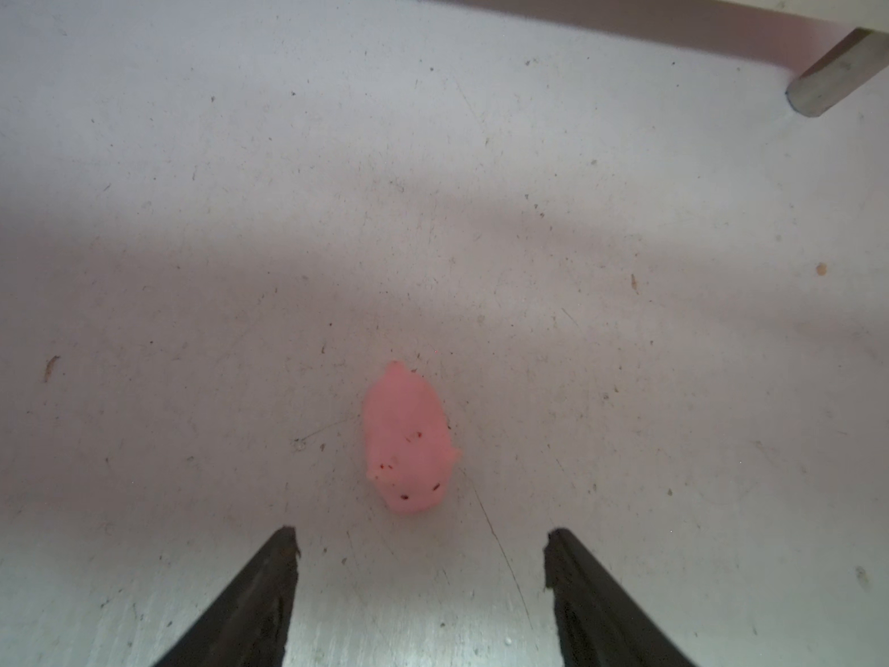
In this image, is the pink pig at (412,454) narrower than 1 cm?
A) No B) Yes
A
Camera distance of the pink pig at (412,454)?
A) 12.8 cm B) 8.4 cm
A
